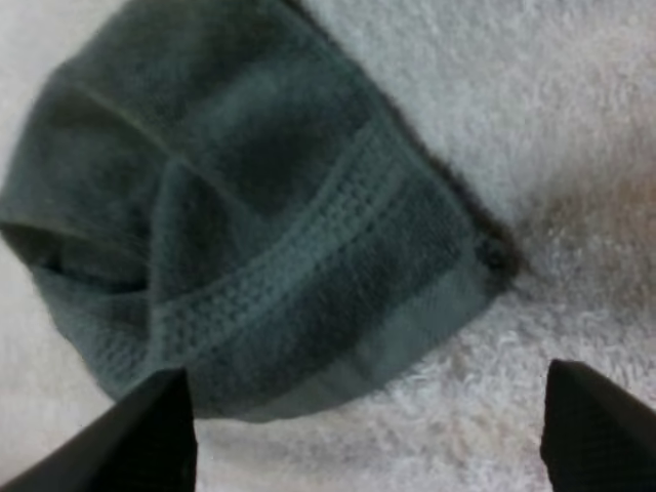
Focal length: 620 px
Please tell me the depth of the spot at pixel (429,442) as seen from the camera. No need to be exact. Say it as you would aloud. Twenty-two centimetres.
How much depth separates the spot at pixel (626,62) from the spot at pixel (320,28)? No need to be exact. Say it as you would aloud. Seven centimetres.
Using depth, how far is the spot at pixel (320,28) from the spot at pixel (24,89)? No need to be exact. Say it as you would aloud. Twenty-eight centimetres.
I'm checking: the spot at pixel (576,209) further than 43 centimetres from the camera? No.
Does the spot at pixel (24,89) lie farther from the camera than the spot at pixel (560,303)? Yes.
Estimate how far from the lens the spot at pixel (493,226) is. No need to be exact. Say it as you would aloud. Nineteen centimetres.
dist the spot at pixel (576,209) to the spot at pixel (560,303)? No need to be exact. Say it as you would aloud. Three centimetres.
